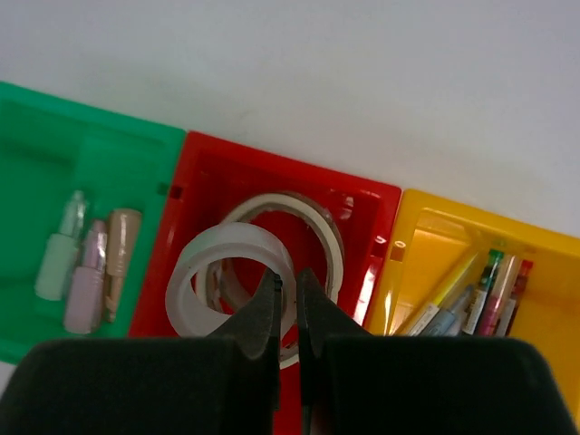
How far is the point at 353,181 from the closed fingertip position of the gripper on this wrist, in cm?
6.5

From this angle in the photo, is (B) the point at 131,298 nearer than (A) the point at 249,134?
Yes

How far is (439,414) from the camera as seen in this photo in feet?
0.098

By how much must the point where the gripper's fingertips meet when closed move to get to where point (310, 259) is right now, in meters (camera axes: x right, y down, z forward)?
(0.013, 0.005, 0.102)

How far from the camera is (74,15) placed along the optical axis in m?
0.281

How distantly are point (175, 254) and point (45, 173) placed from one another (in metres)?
0.127

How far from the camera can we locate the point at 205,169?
20.2cm

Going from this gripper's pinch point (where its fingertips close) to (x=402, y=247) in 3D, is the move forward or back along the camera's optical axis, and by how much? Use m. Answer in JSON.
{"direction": "forward", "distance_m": 0.031}

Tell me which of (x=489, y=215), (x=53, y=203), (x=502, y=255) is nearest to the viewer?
(x=489, y=215)

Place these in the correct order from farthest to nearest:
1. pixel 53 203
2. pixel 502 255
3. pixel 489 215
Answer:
pixel 53 203 > pixel 502 255 > pixel 489 215

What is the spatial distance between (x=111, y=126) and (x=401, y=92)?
0.646ft

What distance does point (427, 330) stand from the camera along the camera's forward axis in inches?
9.56

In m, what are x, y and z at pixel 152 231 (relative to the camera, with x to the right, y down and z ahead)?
(-0.076, 0.006, 0.190)

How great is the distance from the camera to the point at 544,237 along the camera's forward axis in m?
0.179

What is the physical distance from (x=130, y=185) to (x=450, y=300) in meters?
0.248

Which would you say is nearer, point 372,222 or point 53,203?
point 372,222

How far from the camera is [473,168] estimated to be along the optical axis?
25.6cm

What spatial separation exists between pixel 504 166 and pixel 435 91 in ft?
0.242

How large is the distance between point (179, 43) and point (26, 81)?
126 mm

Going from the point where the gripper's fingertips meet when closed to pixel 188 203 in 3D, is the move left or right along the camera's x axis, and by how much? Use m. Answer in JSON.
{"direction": "left", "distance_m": 0.056}

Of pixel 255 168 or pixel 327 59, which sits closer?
pixel 255 168

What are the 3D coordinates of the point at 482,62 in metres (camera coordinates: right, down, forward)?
(0.139, -0.116, 0.260)

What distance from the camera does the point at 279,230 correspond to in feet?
0.833

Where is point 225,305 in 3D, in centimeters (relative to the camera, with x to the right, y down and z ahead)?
(-4.5, 5.6, 23.3)

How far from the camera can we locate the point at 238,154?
18.9 cm

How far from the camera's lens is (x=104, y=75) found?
27.6cm
